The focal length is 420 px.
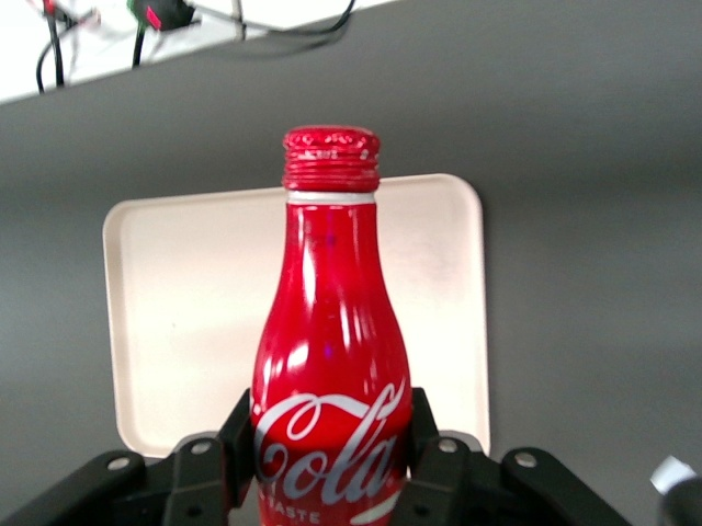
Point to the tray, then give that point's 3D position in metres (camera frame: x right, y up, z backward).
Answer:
(177, 308), at (-0.185, -0.046, -0.436)

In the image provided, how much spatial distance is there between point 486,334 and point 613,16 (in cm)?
28.1

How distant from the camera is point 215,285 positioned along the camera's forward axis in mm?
425

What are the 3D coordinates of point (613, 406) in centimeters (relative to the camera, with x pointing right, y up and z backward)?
(21.2, -11.7, -34.5)

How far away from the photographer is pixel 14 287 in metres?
0.484

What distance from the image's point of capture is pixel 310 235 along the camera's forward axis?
0.357ft

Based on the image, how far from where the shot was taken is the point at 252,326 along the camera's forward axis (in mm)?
416

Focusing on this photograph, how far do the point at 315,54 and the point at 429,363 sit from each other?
306mm

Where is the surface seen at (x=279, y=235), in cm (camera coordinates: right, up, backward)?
(-7.4, 2.8, -40.8)

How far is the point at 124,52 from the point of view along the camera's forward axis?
44.6 centimetres

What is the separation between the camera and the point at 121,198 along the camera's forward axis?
449 millimetres

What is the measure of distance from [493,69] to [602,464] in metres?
0.346

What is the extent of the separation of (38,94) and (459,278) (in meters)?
0.500

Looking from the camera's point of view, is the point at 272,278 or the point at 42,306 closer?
the point at 272,278

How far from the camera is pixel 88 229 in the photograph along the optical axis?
46.0 cm

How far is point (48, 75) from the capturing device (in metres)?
0.470

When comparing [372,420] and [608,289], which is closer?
[372,420]

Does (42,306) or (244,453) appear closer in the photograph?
(244,453)

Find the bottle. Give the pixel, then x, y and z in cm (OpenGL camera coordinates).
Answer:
(331, 362), at (-0.6, -2.5, -10.6)
